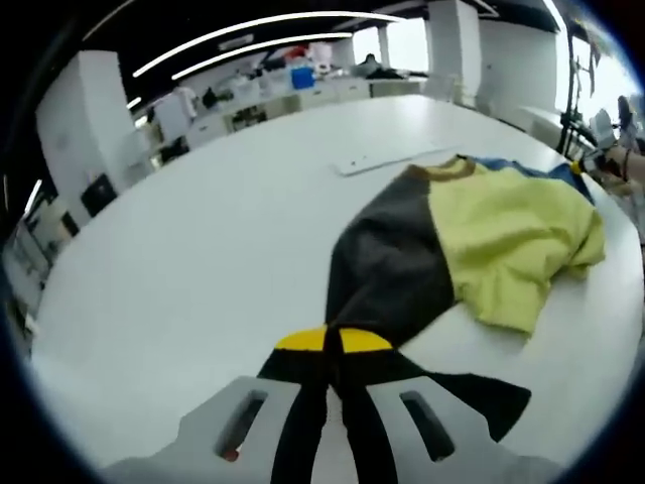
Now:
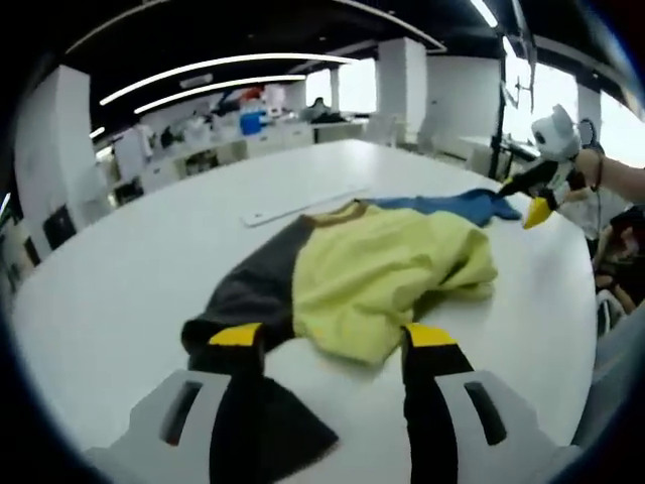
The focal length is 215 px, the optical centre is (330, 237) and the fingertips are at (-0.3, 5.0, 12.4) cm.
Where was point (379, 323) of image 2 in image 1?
[533, 292]
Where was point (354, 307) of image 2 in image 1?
[508, 269]
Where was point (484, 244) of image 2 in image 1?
[599, 226]
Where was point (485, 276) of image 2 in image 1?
[596, 259]
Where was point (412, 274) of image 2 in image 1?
[553, 245]
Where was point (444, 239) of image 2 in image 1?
[573, 213]
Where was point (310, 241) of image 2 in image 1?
[433, 194]
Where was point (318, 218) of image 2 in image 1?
[430, 170]
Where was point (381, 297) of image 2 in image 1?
[533, 265]
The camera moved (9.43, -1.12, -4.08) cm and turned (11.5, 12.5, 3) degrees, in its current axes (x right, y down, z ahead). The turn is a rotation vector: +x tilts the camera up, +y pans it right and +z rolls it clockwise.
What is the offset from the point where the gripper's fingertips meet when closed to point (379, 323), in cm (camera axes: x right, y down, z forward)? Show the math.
Match in image 1: (533, 292)
Lens distortion: too large to triangulate
Estimated depth: about 17.5 cm
Right of the camera: about 4.3 cm
Down from the camera: about 7.6 cm
Offset = (right, down, depth) - fingertips = (4.3, 7.6, 17.5) - (-0.3, 5.0, 12.4) = (4.6, 2.6, 5.1) cm
Would closing now pinch that exact spot? no
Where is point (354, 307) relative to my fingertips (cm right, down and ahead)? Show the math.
Match in image 1: (508, 269)
Lens distortion: too large to triangulate
Estimated depth: about 19.5 cm
Right of the camera: about 2.2 cm
Down from the camera: about 6.5 cm
Offset = (right, down, depth) - fingertips = (2.2, 6.5, 19.5) - (-0.3, 5.0, 12.4) = (2.5, 1.5, 7.1) cm
Would closing now pinch that exact spot? no
